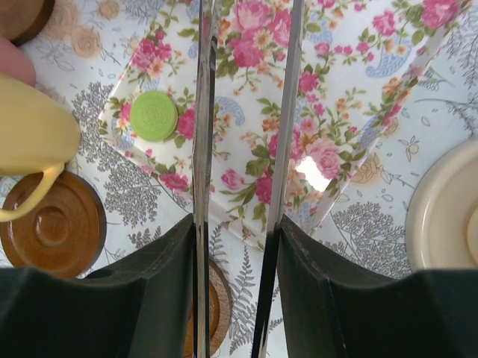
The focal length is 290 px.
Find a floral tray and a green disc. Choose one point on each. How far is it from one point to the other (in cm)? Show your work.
Floral tray: at (367, 48), depth: about 23.6 cm
Green disc: at (153, 115), depth: about 25.8 cm
Difference across the image: about 18.7 cm
Depth difference = 25.8 - 23.6 = 2.2 cm
Distance = sqrt(difference across the image^2 + depth difference^2) = sqrt(18.7^2 + 2.2^2) = 18.8 cm
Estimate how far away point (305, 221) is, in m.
0.242
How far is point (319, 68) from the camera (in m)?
0.242
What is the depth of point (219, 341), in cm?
24.9
